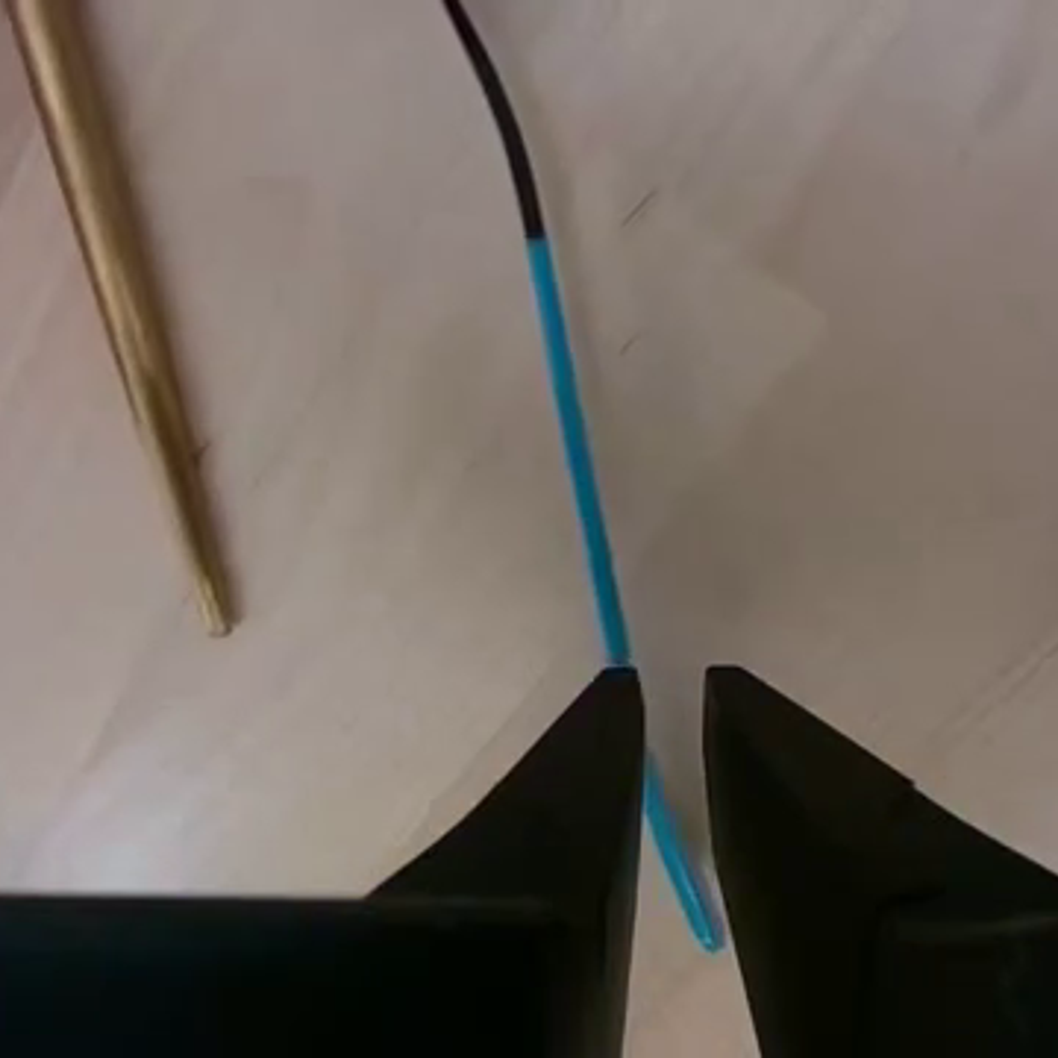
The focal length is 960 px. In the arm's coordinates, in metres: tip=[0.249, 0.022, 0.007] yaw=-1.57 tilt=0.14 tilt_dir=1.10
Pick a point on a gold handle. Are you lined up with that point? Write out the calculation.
Gold handle: pixel (63, 83)
Where the gripper would land: (673, 637)
Offset right in the picture ≈ -0.076 m
Offset up in the picture ≈ 0.070 m
Picture right, in the arm's axes = (cos(yaw), sin(yaw)) = (cos(-1.57), sin(-1.57)) = (0.001, -1.000)
Picture up, in the arm's axes = (-sin(yaw), cos(yaw)) = (1.000, 0.001)
Move = offset right × picture right + offset up × picture up = -0.076 × (0.001, -1.000) + 0.070 × (1.000, 0.001) = (0.070, 0.076) m
Goal = tip + move = (0.249, 0.022) + (0.070, 0.076) = (0.319, 0.098) m
Length of the move = √(0.070² + 0.076²) = 0.103 m
Lined up (within 0.02 m)? 0.103 ≥ 0.02, so no
